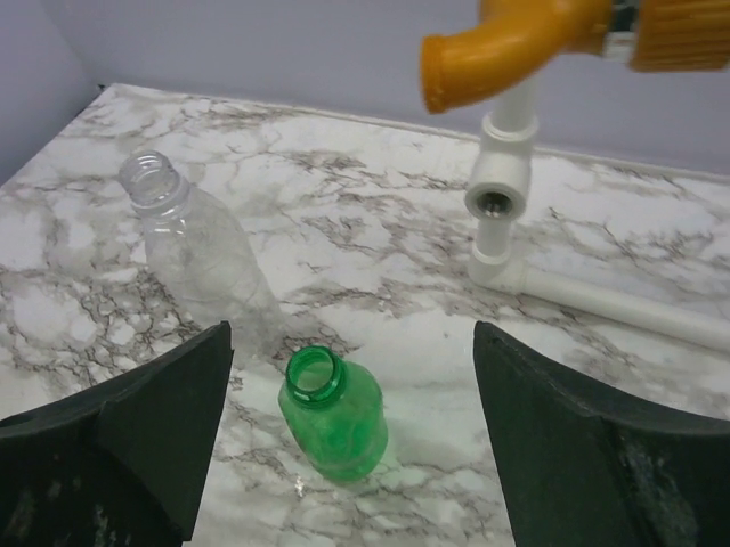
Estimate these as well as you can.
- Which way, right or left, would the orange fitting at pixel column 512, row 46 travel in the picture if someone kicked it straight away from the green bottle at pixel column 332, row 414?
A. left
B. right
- B
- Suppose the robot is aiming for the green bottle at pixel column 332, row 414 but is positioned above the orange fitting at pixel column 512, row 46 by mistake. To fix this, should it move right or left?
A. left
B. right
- A
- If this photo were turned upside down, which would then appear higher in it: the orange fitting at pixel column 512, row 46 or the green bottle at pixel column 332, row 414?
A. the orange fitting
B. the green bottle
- B
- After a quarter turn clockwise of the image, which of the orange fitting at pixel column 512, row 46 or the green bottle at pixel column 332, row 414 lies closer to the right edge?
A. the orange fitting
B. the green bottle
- A
